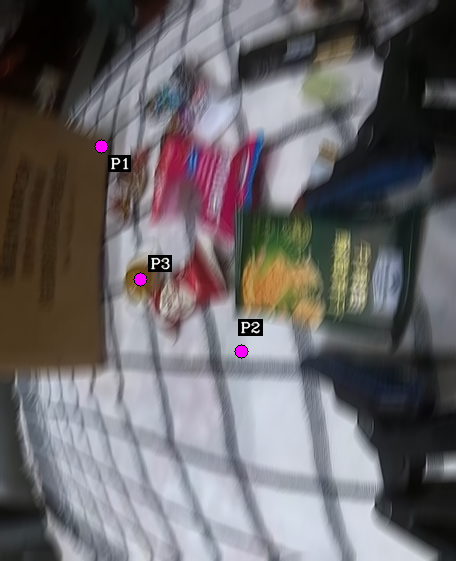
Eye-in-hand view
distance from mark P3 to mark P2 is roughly 9 cm
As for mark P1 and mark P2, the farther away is mark P1.
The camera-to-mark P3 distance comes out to 20 cm.
